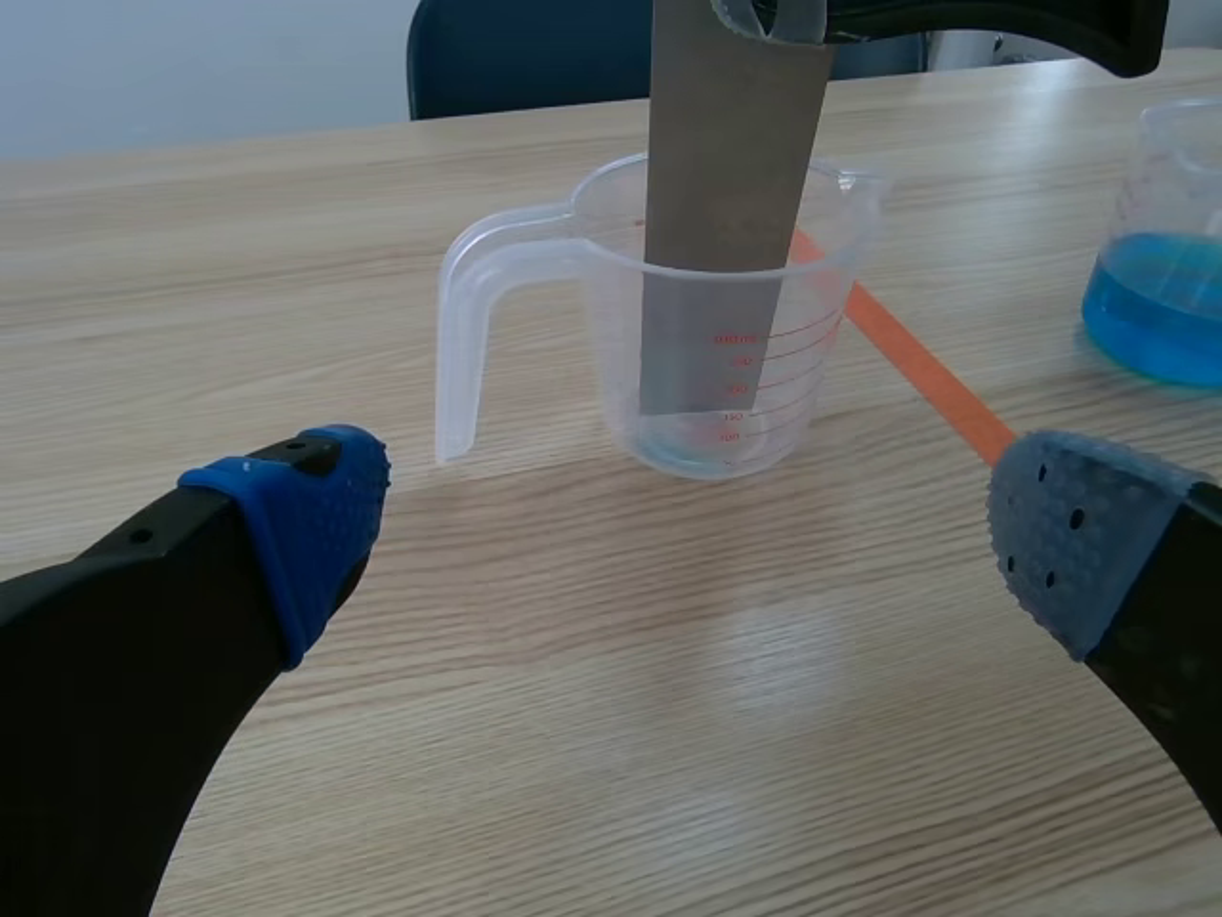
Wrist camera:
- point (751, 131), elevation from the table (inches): 4.4
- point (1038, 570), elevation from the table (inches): 4.1
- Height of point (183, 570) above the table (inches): 4.8
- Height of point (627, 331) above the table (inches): 2.3
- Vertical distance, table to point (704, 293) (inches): 3.1
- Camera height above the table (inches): 7.1
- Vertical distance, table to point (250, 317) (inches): 0.0
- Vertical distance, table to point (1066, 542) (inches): 4.4
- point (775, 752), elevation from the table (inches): 0.0
